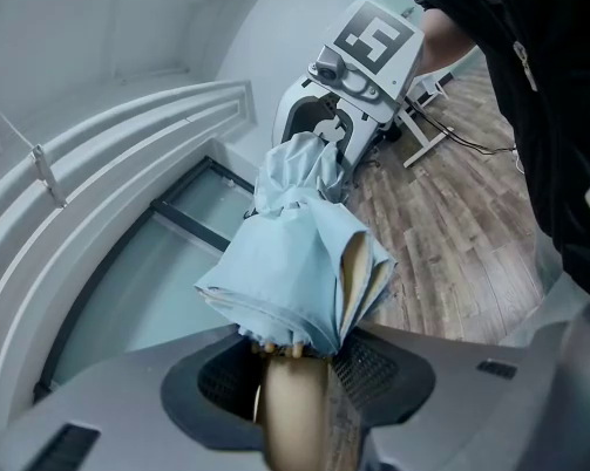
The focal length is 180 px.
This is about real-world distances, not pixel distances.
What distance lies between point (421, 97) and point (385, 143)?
765 millimetres

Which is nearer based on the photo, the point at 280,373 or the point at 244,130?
the point at 280,373

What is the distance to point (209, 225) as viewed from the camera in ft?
5.253

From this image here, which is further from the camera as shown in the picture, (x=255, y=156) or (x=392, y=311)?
(x=255, y=156)

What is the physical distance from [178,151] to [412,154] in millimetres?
2284

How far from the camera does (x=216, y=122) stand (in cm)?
191.2

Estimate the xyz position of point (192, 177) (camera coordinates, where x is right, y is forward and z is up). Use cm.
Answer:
(-107.3, 164.3, 60.6)

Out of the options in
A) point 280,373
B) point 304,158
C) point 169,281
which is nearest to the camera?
point 280,373

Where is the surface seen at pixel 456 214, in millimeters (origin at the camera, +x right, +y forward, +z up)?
(1040, 900, 122)

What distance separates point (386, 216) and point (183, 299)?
182.7cm

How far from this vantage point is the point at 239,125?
2.136 metres

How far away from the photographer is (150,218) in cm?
128.9

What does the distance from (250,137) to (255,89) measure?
72.6cm

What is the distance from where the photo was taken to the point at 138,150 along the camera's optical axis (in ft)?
3.245

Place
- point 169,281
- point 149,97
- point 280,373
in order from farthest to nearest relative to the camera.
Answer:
point 169,281, point 149,97, point 280,373

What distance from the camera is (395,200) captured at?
1.460 m

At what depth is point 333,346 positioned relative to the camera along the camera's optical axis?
6.9cm

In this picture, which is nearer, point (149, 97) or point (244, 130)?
point (149, 97)

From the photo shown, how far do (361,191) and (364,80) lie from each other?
206.5 centimetres

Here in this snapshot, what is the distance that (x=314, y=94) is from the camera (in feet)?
0.523

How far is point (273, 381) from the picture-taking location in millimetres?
73

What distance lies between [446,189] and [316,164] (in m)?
1.438

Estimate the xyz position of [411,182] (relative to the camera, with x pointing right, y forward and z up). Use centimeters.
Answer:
(104.6, 138.5, 47.2)
